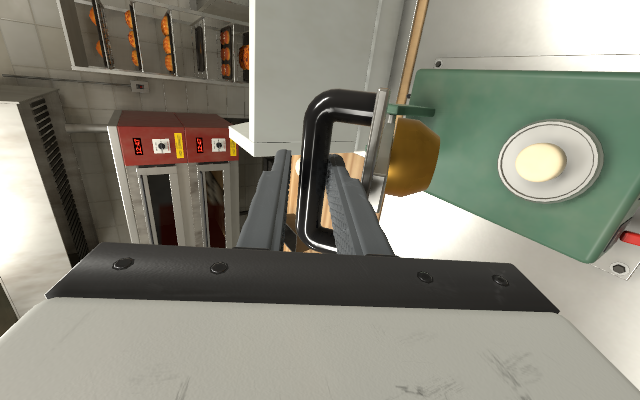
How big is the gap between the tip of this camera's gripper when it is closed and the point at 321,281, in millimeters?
145

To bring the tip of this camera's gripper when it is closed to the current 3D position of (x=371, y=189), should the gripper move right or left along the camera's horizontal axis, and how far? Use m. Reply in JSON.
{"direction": "right", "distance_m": 0.042}

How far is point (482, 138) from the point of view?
1.335 feet

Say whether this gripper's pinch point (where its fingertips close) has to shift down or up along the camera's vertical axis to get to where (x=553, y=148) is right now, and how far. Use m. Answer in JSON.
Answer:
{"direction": "up", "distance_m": 0.036}

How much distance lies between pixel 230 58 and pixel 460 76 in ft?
7.401

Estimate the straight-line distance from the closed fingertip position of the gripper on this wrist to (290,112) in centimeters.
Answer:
37.7

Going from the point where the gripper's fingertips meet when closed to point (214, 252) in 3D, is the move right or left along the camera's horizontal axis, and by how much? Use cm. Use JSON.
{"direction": "left", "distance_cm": 2.2}

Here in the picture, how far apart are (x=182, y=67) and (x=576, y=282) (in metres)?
3.131

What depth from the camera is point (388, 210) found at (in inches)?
28.70

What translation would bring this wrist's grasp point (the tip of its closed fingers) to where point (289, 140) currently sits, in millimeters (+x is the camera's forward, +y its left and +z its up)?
(363, 58, 103)

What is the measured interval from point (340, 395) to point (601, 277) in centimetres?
54.1

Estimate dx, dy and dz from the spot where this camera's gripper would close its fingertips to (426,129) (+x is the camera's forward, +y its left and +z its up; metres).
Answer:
(0.039, -0.109, 0.040)

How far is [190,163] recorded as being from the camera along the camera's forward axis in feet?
7.156

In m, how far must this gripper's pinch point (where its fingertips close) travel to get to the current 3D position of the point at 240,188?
3.353

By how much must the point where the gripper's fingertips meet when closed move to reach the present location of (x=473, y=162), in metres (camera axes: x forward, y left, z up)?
(0.217, -0.258, 0.034)

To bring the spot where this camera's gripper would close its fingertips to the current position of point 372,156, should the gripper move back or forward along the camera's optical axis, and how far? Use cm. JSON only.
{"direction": "back", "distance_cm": 4.7}

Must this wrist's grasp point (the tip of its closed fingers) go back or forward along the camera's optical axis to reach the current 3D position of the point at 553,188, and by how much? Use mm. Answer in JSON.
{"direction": "forward", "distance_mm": 130}

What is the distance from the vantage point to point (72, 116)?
2.293m

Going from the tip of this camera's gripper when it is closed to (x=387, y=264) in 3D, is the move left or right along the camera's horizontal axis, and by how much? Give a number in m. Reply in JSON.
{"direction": "right", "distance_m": 0.030}

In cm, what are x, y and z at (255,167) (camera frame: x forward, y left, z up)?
(339.2, 83.8, 42.2)
